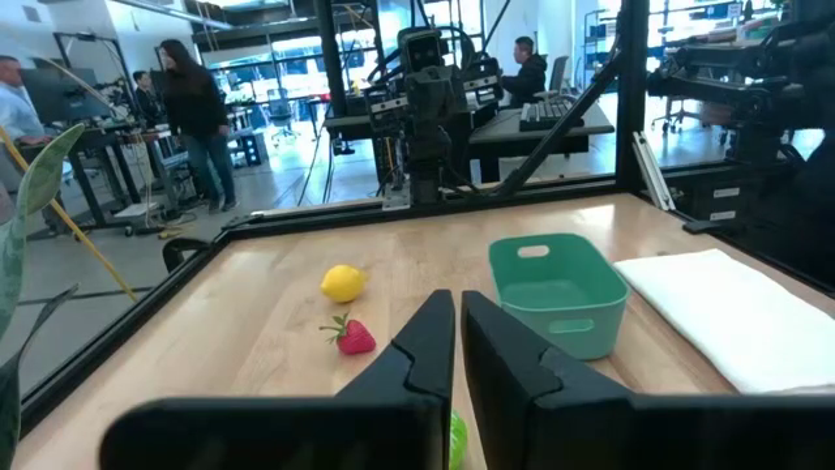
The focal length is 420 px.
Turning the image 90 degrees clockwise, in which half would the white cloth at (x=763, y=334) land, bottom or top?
bottom

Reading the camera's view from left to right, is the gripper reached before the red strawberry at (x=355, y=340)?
no

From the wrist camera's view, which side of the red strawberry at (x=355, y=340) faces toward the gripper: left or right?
right

